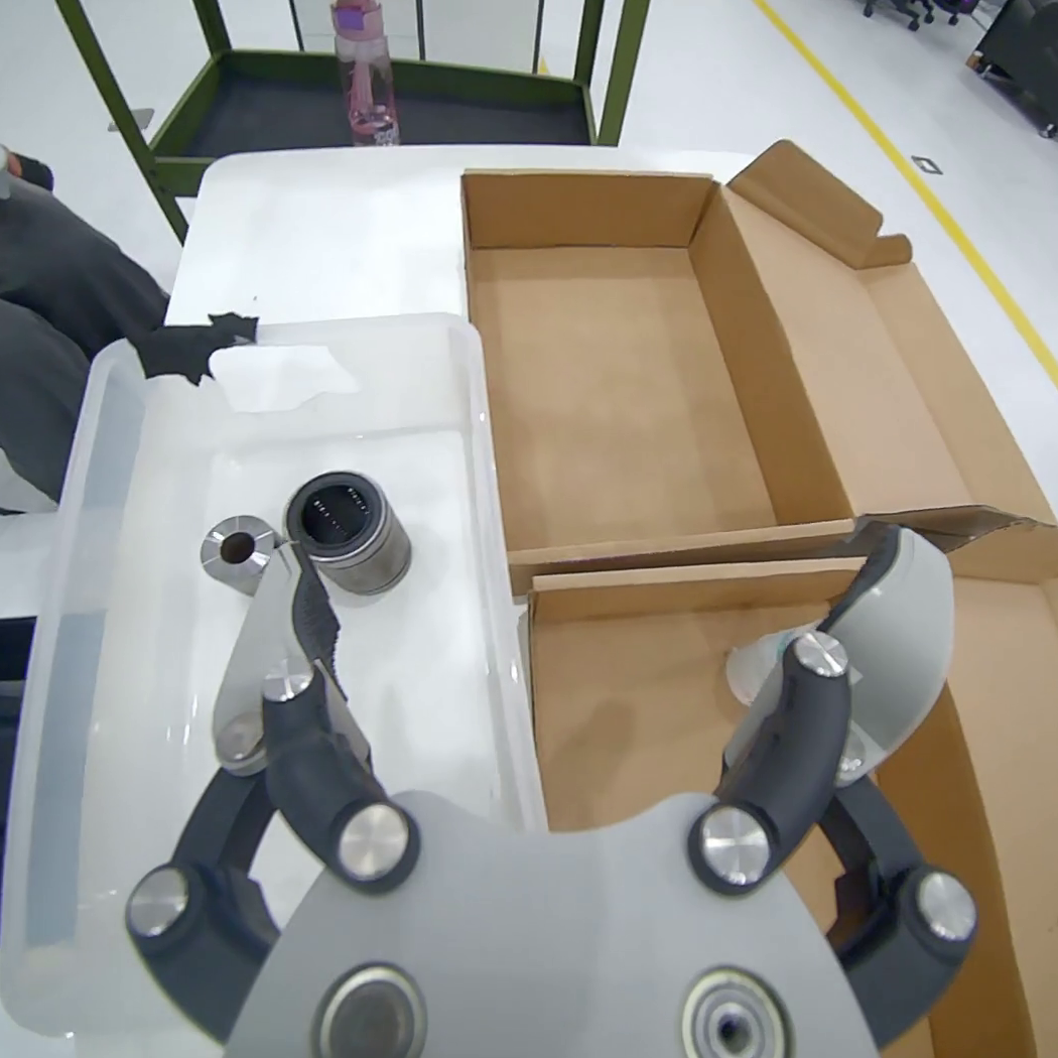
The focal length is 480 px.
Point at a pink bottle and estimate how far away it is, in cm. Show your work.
Location: (365, 70)
Edge pixels: (341, 76), (392, 67)
Apparent size = sqrt((392 - 341)^2 + (76 - 67)^2) = 52 px
Physical size: about 7.5 cm
Distance from the camera = focal length * physical size / apparent size = 480 * 7.5 / 52 = 69.2 cm
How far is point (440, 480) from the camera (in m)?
0.337
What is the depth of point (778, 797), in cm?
6.6
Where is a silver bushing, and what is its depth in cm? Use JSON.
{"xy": [240, 549], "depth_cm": 26.3}
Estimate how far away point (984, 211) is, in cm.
173.3
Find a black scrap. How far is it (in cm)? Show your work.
Location: (182, 348)
Edge pixels: (141, 363), (255, 339)
Apparent size = sqrt((255 - 141)^2 + (363 - 339)^2) = 116 px
Physical size: about 6.4 cm
Distance from the camera = focal length * physical size / apparent size = 480 * 6.4 / 116 = 26.5 cm
